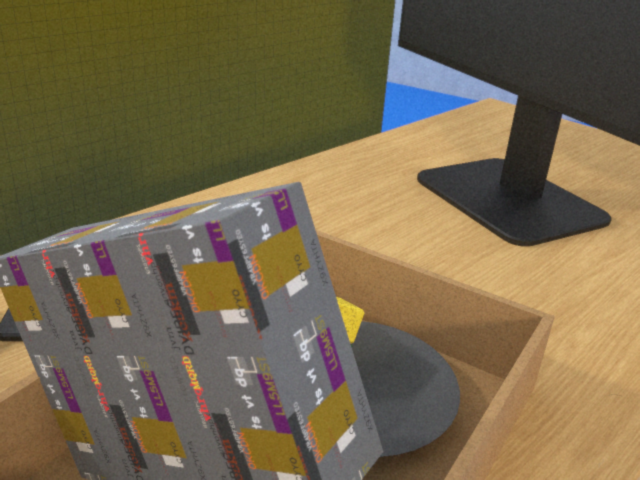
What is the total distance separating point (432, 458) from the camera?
464 millimetres

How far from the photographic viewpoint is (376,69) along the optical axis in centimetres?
142.4

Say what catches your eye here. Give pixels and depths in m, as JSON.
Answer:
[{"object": "monitor", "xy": [548, 80], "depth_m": 0.760}]

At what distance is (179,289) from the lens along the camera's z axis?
30.4 centimetres

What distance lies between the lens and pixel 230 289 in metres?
0.285

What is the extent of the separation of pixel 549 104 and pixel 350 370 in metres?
0.550

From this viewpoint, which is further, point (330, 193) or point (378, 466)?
point (330, 193)

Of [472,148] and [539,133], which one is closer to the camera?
[539,133]

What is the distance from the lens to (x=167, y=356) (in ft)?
1.076

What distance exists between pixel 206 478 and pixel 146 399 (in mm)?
54

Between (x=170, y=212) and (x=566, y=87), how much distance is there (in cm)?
55.3

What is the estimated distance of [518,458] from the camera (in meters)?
0.472

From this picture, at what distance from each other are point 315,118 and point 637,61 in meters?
0.768

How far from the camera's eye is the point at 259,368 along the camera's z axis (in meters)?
0.292

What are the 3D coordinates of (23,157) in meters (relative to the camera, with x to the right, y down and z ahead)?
(-0.428, -0.119, 0.931)

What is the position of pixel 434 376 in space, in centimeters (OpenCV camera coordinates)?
(9.2, 11.0, 52.0)

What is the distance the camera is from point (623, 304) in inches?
25.92

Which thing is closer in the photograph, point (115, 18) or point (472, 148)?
point (115, 18)
